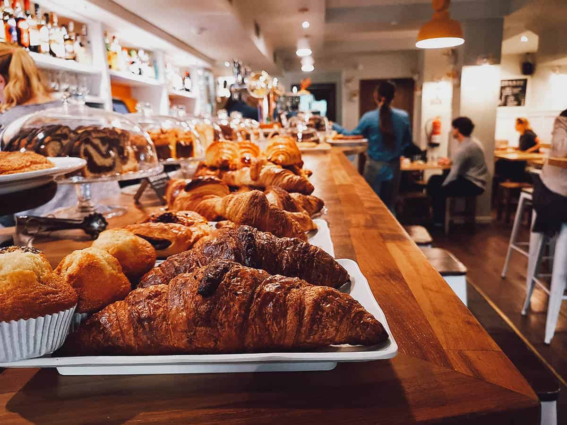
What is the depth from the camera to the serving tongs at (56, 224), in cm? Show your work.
Edges: (16, 229), (108, 225)
True size parallel to the image plane ~ 27.5 cm
Apparent size = sqrt((108 - 16)**2 + (229 - 225)**2) = 92 px
Focal length ~ 410 px
Distance = focal length * true size / apparent size = 410 * 27.5 / 92 = 122.6 cm
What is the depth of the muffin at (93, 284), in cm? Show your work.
Edges: (78, 249), (108, 305)
True size parallel to the image plane ~ 9.6 cm
Apparent size = sqrt((108 - 78)**2 + (305 - 249)**2) = 64 px
Distance = focal length * true size / apparent size = 410 * 9.6 / 64 = 61.5 cm
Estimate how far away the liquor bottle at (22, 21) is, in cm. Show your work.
Edges: (23, 0), (22, 47)
True size parallel to the image plane ~ 34.9 cm
Apparent size = sqrt((23 - 22)**2 + (47 - 0)**2) = 47 px
Distance = focal length * true size / apparent size = 410 * 34.9 / 47 = 304.4 cm
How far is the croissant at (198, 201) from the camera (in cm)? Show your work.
Edges: (165, 194), (230, 194)
True size parallel to the image plane ~ 20.2 cm
Apparent size = 230 - 165 = 65 px
Distance = focal length * true size / apparent size = 410 * 20.2 / 65 = 127.4 cm
